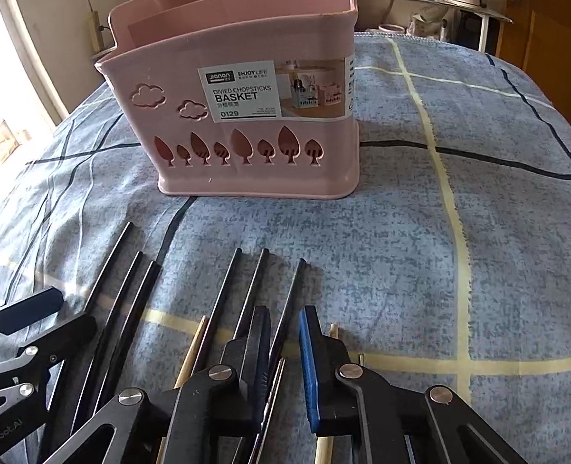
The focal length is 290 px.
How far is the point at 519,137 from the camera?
0.635 feet

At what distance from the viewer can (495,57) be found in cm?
31.1

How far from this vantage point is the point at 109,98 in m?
0.379

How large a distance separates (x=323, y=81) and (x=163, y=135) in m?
0.103

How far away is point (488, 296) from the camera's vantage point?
119mm

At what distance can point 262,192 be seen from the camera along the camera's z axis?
0.186m

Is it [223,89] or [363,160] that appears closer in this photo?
[223,89]

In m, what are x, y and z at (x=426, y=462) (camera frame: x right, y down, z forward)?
(0.035, 0.056, 0.049)

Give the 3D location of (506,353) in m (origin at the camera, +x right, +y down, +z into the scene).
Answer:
(0.105, 0.056, 0.101)

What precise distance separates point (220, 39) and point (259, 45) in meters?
0.018

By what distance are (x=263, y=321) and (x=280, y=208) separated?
3.28 inches

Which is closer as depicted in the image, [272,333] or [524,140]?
[272,333]

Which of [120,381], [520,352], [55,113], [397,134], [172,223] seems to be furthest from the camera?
[55,113]

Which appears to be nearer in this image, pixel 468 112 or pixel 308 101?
pixel 308 101

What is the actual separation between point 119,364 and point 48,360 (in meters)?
0.041

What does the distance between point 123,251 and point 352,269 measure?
143mm

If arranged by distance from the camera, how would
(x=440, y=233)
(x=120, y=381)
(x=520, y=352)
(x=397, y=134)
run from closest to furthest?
1. (x=520, y=352)
2. (x=120, y=381)
3. (x=440, y=233)
4. (x=397, y=134)

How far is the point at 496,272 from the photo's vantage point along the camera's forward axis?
126mm

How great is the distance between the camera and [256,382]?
0.253 feet

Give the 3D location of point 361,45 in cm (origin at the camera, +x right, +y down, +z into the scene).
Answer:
(10.7, -26.4, 34.4)

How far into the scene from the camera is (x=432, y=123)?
21.1cm

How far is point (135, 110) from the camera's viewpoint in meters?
0.150

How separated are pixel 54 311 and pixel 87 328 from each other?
0.045 metres
